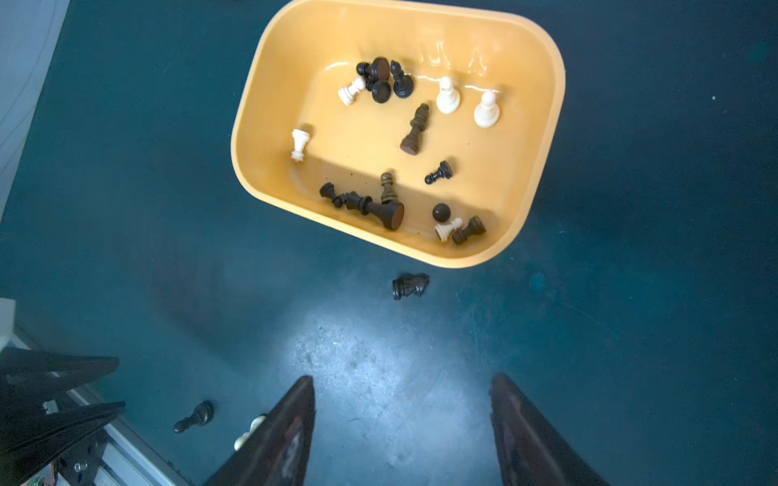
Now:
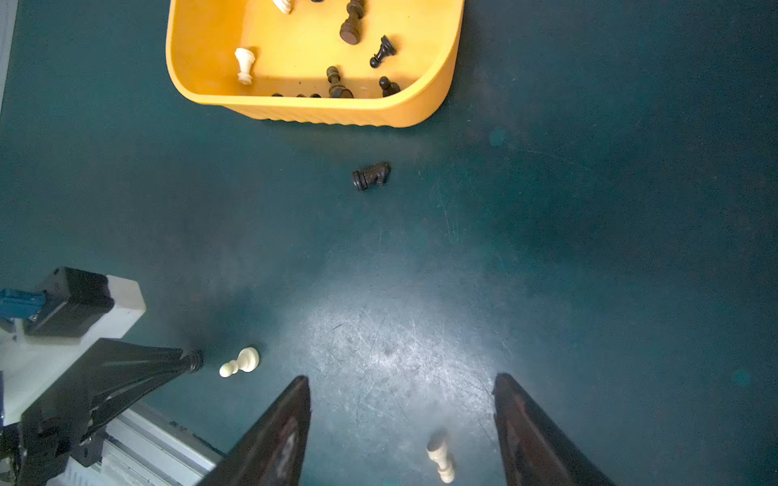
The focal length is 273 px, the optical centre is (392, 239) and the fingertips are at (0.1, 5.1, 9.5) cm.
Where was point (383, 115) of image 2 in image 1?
[437, 259]
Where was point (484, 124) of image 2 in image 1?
[525, 266]
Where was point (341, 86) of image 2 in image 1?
[395, 197]
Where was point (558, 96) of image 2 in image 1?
[601, 260]
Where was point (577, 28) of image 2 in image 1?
[628, 199]
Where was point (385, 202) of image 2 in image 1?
[419, 314]
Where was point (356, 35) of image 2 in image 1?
[415, 149]
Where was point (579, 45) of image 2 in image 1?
[627, 216]
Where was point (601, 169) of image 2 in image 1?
[631, 341]
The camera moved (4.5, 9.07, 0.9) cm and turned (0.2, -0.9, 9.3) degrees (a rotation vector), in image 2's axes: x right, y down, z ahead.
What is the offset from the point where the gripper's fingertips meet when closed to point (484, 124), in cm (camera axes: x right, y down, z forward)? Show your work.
In image 1: (525, 266)
Lens distortion: small, but non-square pixels can throw off triangulation
Depth by eye ~ 22.2 cm
Right of the camera ~ 7.4 cm
Down from the camera ~ -8.7 cm
Offset = (right, down, depth) - fingertips = (7.4, -8.7, 22.2) - (0.1, 5.1, 9.5) = (7.3, -13.8, 12.7) cm
Between the fingers? no
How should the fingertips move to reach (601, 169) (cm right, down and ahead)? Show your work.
In image 1: (631, 341)
Lens distortion: small, but non-square pixels can throw off triangulation
Depth by eye ~ 19.7 cm
Right of the camera ~ 15.1 cm
Down from the camera ~ -4.7 cm
Offset = (right, down, depth) - fingertips = (15.1, -4.7, 19.7) - (0.1, 5.1, 9.5) = (15.0, -9.8, 10.2) cm
Between the fingers? no
